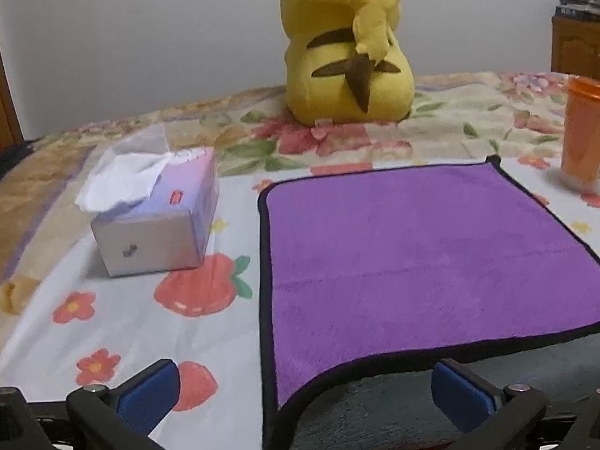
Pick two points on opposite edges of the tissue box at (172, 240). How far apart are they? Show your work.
True size ≈ 7.2 cm
Endpoints: (151, 191), (185, 268)
Size in pixels = √((185 − 151)² + (268 − 191)²) = 84 px
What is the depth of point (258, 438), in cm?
20.5
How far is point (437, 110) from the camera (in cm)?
74.7
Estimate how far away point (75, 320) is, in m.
0.288
